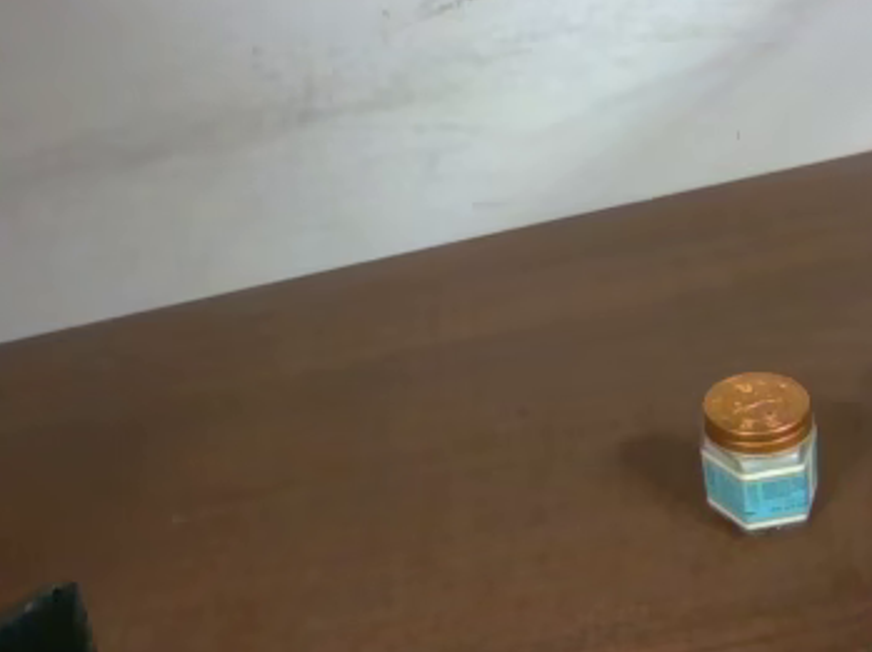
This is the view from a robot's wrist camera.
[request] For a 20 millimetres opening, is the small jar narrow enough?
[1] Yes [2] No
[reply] 2
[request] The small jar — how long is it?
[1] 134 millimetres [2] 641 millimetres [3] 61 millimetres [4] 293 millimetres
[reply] 3
